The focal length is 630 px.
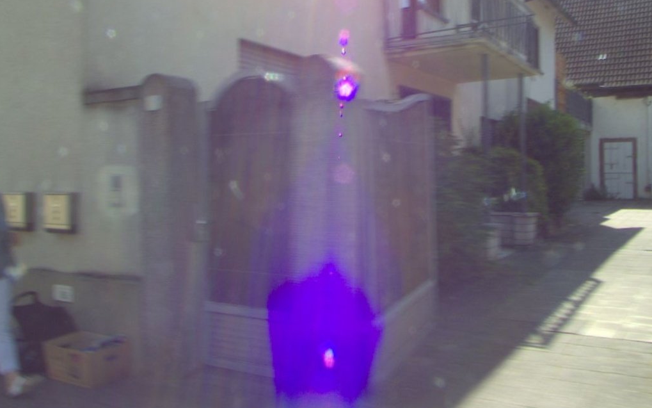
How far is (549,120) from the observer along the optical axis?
12711mm

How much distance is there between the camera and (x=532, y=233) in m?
10.8

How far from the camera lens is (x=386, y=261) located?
4403 mm

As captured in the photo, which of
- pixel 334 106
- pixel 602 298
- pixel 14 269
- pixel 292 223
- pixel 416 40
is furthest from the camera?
pixel 416 40

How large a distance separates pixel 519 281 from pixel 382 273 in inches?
174

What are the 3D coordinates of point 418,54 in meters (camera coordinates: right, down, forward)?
(1.35, -2.08, 9.03)

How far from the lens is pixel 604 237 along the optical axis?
491 inches

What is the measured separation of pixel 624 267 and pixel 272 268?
6.54 m

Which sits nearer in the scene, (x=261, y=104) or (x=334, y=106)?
(x=334, y=106)

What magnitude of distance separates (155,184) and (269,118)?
95cm

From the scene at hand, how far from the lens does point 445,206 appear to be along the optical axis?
7524mm

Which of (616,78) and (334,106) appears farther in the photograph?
(616,78)

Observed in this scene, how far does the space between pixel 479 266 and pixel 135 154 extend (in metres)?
5.59

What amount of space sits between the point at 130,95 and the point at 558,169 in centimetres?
1003

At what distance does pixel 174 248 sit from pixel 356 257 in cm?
136

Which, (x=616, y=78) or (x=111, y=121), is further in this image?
(x=616, y=78)

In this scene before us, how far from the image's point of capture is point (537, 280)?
8.14 meters

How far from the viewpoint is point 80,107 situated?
4.97 meters

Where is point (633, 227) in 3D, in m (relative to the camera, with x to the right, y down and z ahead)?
(7.11, 0.51, 14.50)

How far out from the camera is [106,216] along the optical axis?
15.9 ft

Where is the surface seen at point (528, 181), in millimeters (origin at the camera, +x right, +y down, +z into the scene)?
(3801, -408, 11767)

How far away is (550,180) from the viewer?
41.8ft

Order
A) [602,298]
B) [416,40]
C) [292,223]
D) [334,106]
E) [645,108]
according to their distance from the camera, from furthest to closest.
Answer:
[645,108] > [416,40] > [602,298] > [292,223] > [334,106]
